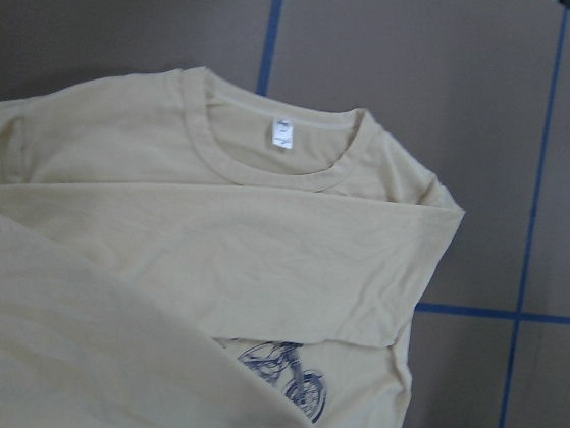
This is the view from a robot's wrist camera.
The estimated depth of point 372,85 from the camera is 18.8 in.
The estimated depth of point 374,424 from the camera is 19.0 in.
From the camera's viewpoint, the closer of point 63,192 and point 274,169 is point 63,192.
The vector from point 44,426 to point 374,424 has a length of 12.1 in.
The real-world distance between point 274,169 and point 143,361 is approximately 9.4 in.
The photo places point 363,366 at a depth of 18.6 in.
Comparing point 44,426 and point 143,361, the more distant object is point 44,426.
